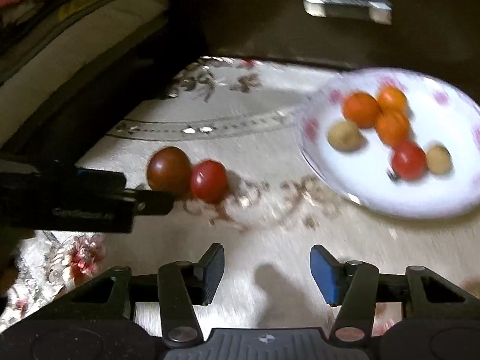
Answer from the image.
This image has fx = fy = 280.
Could you tell me the width of the bright red tomato at (208, 182) (m)? Answer: 0.030 m
Find the real distance, not the image one, between the plate at (444, 116) and the bright red tomato at (208, 182). (Unit: m) Answer: 0.228 m
